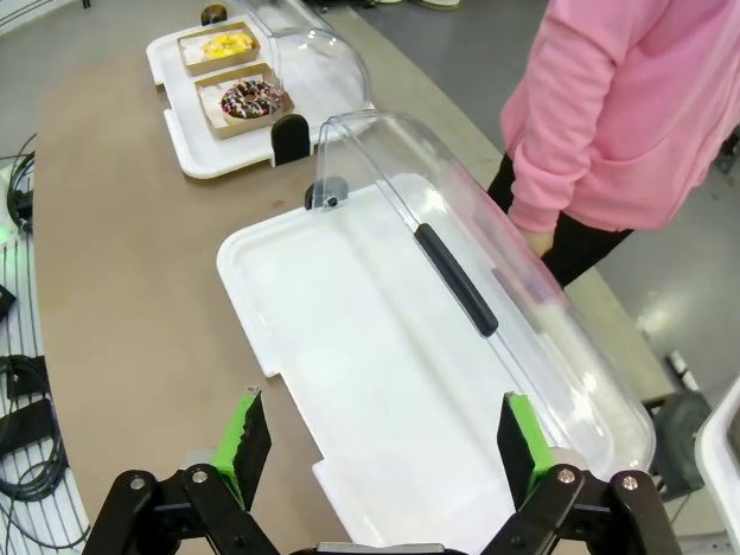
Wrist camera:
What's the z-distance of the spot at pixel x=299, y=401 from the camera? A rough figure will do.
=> 0.41 metres
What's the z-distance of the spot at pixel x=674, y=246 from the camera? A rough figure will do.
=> 1.88 metres
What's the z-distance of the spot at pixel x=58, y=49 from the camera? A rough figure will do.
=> 2.12 metres
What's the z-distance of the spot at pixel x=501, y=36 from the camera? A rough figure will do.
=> 2.61 metres
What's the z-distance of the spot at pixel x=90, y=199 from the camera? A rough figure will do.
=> 0.53 metres
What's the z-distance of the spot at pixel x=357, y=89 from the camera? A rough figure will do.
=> 0.60 metres
